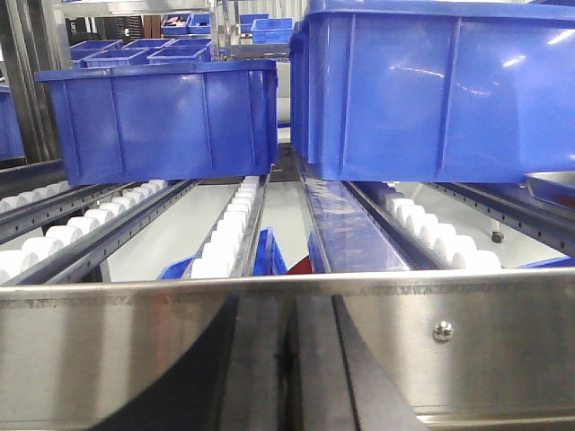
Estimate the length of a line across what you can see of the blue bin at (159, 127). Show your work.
Actual size ≈ 17.6 cm
Edges: (156, 65), (162, 177)
Size in pixels = √((162 - 156)² + (177 - 65)²) = 112 px
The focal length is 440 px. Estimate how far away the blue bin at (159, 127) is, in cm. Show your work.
Depth = focal length · actual size / size in pixels = 440 · 17.6 / 112 = 69.1 cm
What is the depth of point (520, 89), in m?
0.444
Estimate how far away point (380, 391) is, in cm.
7.5
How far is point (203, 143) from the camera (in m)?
0.686
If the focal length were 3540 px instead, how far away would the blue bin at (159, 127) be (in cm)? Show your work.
Depth = focal length · actual size / size in pixels = 3540 · 17.6 / 112 = 556.3 cm
